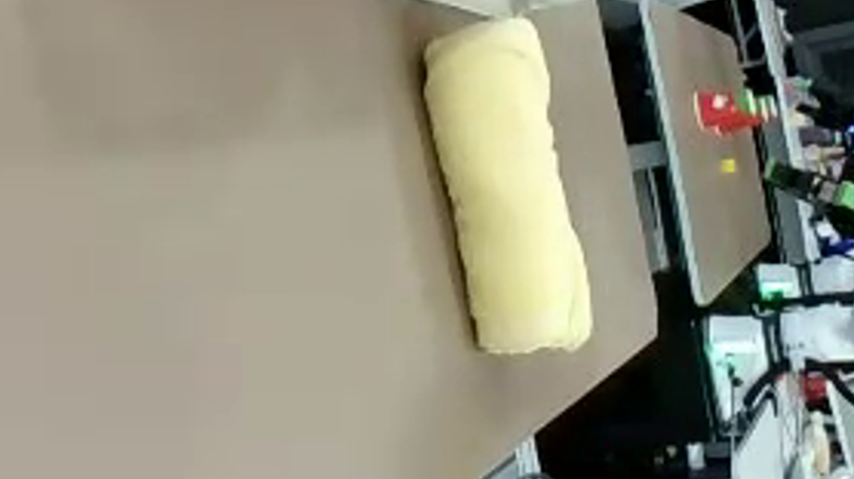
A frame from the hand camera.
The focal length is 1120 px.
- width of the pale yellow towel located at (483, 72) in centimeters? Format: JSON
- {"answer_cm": 7.0}
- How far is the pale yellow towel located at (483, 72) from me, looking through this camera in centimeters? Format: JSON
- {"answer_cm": 68.4}
